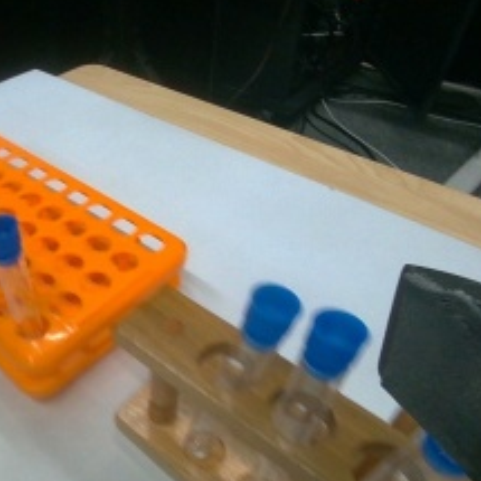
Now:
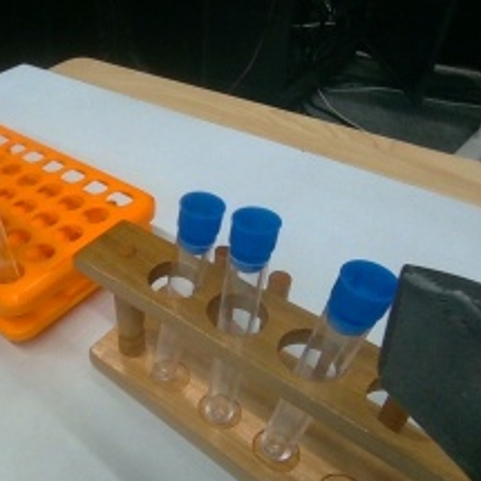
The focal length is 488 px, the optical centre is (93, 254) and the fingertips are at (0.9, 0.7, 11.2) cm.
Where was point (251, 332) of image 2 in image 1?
[307, 430]
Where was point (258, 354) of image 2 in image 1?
[315, 462]
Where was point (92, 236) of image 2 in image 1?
[123, 289]
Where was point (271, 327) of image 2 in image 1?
[340, 437]
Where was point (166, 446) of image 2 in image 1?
out of view
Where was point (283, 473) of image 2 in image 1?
out of view
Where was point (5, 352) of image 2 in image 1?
[22, 406]
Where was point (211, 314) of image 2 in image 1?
[268, 411]
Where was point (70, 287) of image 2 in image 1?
[96, 338]
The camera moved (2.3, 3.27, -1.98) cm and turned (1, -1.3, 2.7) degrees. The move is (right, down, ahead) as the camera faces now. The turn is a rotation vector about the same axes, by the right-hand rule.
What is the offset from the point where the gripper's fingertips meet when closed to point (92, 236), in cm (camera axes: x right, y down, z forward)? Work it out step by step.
Match in image 1: (123, 289)
Lens distortion: small
Corrected for the turn = (123, 289) rotated by (-1, 1.3, -2.7) degrees = (136, 296)
Shift in y = 296 - 236 = 60 px
Pixels from centre = 296 - 254 = 42 px
Depth = (focal length · move down - pixels from centre · move ahead) / shift = (488 · 3.27 - 42 · (-1.98)) / 60 = (1595.76 - (-83.16)) / 60 = 1678.92 / 60 = 28.0 cm
Right of the camera = (x - centre x) · depth / focal length = (92 - 93) · 28.0 / 488 = -0.1 cm
Down from the camera = (y - centre y) · depth / focal length = (236 - 254) · 28.0 / 488 = -1.0 cm
Offset = (right, down, depth) - fingertips = (-0.1, -1.0, 28.0) - (0.9, 0.7, 11.2) = (-1.0, -1.7, 16.8) cm
Would closing now pinch that exact spot? no
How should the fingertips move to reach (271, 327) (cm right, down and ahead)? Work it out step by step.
Match in image 1: (340, 437)
Lens distortion: small
Corrected for the turn = (340, 437) rotated by (-1, 1.3, -2.7) degrees = (365, 437)
Shift in y = 437 - 327 = 110 px
Pixels from centre = 437 - 254 = 183 px
Depth = (focal length · move down - pixels from centre · move ahead) / shift = (488 · 3.27 - 183 · (-1.98)) / 110 = (1595.76 - (-362.34)) / 110 = 1958.1 / 110 = 17.8 cm
Right of the camera = (x - centre x) · depth / focal length = (271 - 93) · 17.8 / 488 = 6.5 cm
Down from the camera = (y - centre y) · depth / focal length = (327 - 254) · 17.8 / 488 = 2.7 cm
Offset = (right, down, depth) - fingertips = (6.5, 2.7, 17.8) - (0.9, 0.7, 11.2) = (5.6, 2.0, 6.6) cm
Would closing now pinch that exact spot? no
